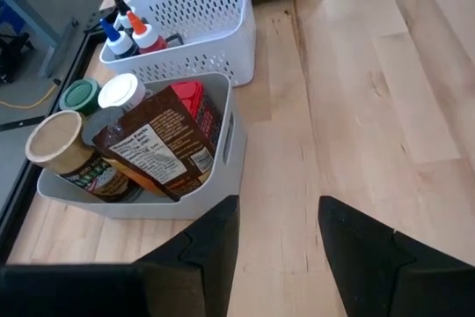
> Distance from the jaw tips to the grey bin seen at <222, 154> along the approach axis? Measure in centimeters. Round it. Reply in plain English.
The fingertips would draw level with the grey bin seen at <222, 154> after a forward move of 14 cm.
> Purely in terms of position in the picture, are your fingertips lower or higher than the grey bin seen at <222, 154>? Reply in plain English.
The fingertips are lower in the picture.
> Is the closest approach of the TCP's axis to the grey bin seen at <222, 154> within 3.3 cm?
no
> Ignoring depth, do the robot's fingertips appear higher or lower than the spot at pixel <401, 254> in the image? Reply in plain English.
In the image, the robot's fingertips appear higher than the spot at pixel <401, 254>.
